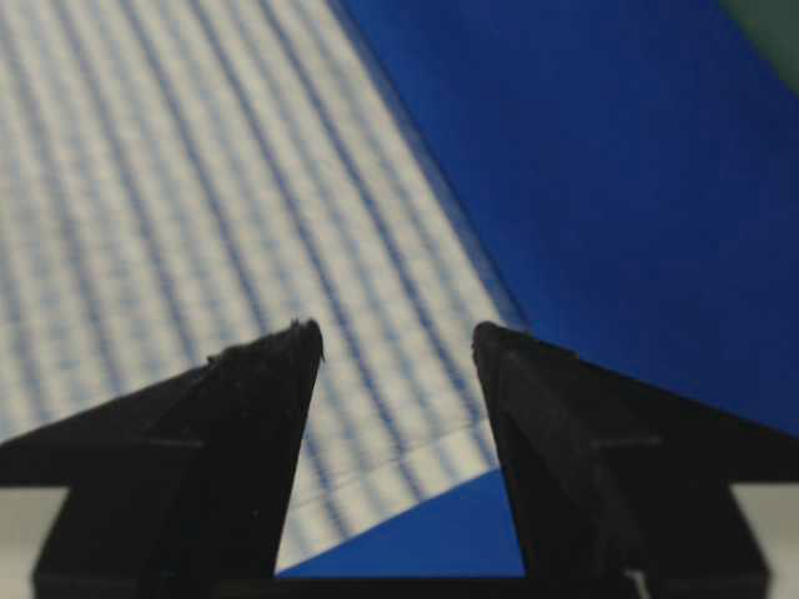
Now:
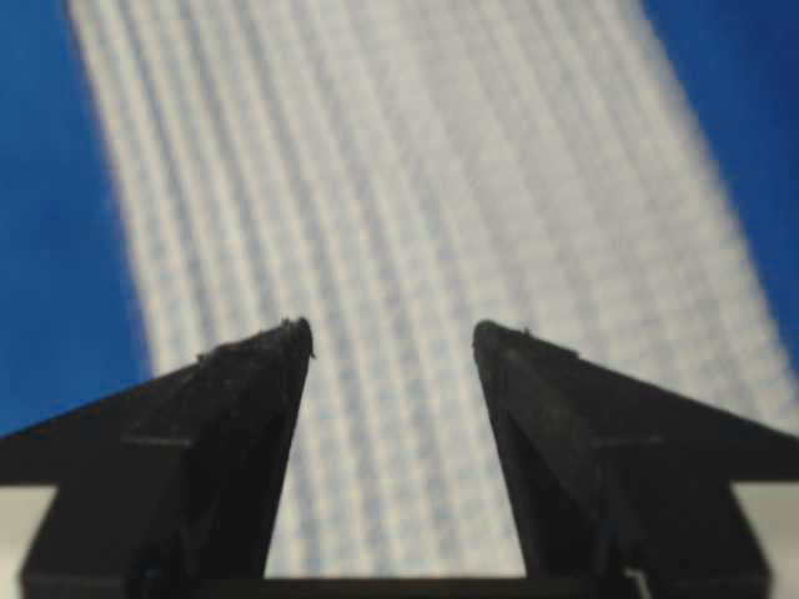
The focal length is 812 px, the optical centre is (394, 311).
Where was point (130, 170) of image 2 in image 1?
out of view
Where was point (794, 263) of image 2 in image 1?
[485, 152]
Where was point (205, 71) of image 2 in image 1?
out of view
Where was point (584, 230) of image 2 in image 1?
[221, 162]
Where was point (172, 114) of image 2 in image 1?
out of view
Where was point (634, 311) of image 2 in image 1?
[286, 246]
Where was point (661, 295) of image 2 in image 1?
[319, 221]
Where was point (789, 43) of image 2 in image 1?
out of view
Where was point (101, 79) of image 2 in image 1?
out of view
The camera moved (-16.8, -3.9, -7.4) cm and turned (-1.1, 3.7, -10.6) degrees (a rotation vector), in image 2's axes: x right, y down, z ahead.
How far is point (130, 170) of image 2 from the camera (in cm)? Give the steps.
Same point in image 1: out of view, so can't triangulate
Estimated depth ≈ 37.0 cm
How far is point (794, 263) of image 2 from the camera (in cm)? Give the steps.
Same point in image 1: (485, 152)
Lens distortion: small
Corrected for the turn = (485, 152) rotated by (1.1, -3.7, 10.6) degrees = (462, 151)
Disparity in x = 462 - 794 = -332 px
Pixels from centre = 462 - 394 = 68 px
Depth = (focal length * move right - pixels from centre * move ahead) / disparity = (812 * (-16.8) - 68 * (-7.4)) / (-332) = (-13641.6 - (-503.2)) / (-332) = -13138.4 / (-332) = 39.6 cm
